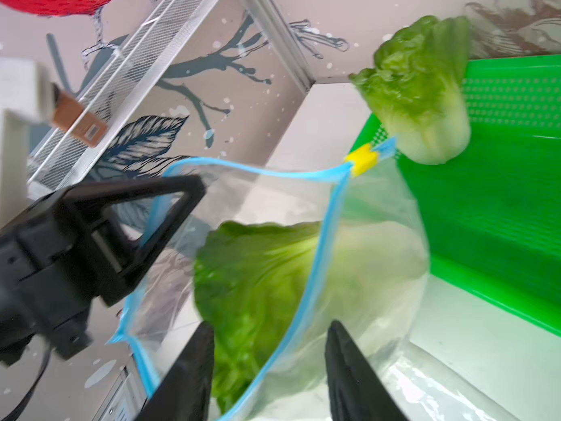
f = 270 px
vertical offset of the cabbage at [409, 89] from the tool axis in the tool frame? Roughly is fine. 3 cm up.
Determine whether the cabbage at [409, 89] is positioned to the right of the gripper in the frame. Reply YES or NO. YES.
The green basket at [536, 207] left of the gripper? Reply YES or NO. NO.
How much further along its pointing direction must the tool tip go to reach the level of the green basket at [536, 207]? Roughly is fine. About 22 cm.
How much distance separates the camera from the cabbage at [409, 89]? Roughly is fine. About 33 cm.
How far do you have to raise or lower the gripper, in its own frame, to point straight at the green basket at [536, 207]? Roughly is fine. 9 cm down.
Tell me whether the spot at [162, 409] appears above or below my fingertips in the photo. Below.
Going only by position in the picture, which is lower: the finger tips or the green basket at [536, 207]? The finger tips.
